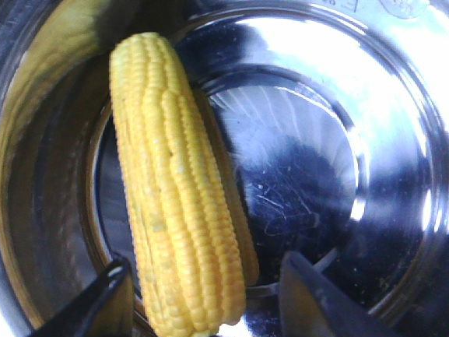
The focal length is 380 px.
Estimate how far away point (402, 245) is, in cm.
18.7
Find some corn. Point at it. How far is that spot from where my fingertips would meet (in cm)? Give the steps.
Where the fingertips would meet: at (205, 282), depth: about 11.7 cm
Corn: at (187, 250), depth: about 16.6 cm
Ahead = object depth - fingertip depth = 16.6 - 11.7 = 4.9 cm
Right of the fingertips: about -0.8 cm
Down from the fingertips: about 0.0 cm
Distance = sqrt(ahead^2 + right^2 + down^2) = sqrt(4.9^2 + (-0.8)^2 + 0.0^2) = 5.0 cm
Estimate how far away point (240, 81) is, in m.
0.226
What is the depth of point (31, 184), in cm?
19.3
